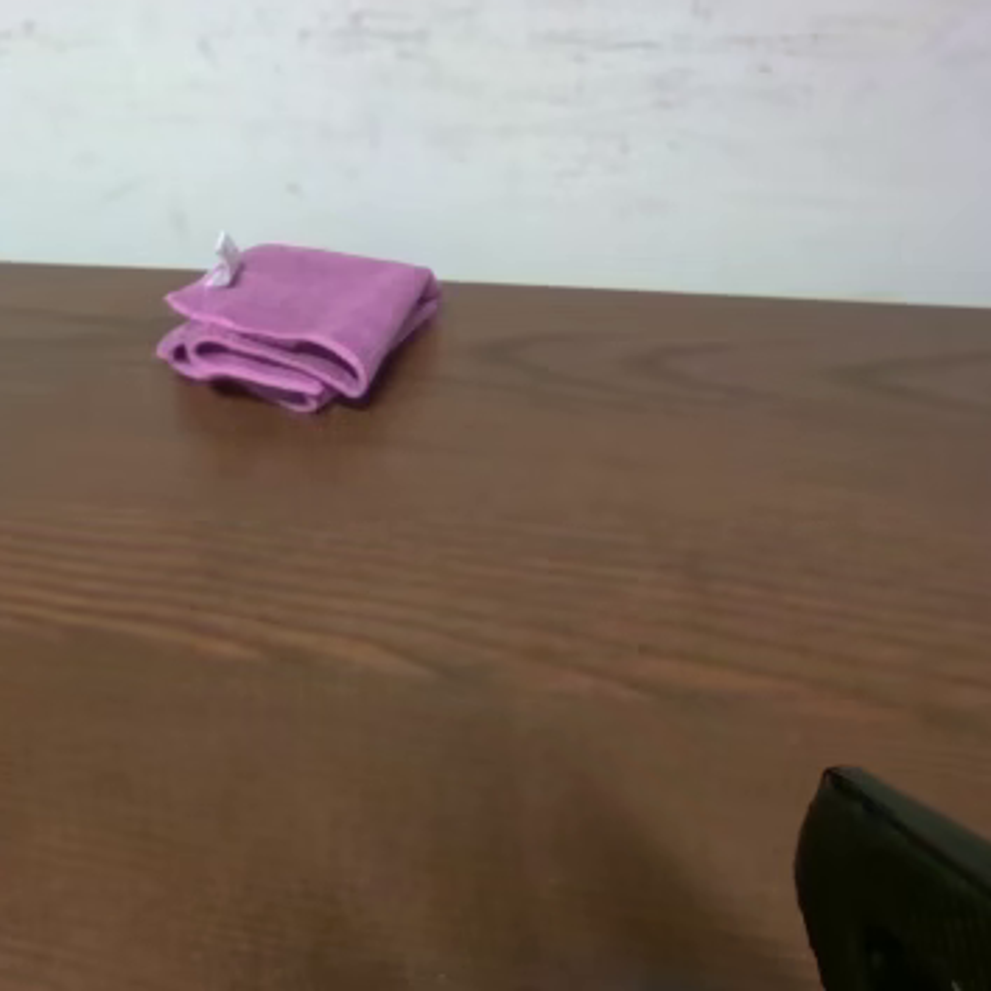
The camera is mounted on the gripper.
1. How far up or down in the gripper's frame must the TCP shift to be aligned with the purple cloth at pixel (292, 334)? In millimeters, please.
down by 58 mm
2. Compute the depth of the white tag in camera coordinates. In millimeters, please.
approximately 501 mm
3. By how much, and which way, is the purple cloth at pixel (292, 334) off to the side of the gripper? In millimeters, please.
left by 42 mm
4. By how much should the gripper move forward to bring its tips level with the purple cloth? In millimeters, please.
approximately 369 mm
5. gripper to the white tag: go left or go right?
left
